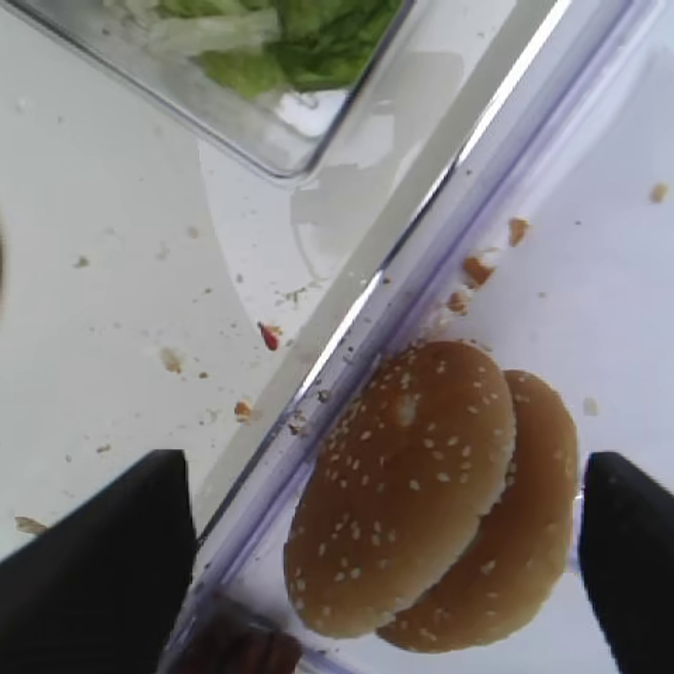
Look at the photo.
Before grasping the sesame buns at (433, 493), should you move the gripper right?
yes
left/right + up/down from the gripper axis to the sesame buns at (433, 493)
right by 1.1 cm and down by 2.3 cm
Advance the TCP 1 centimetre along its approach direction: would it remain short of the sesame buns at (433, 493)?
yes
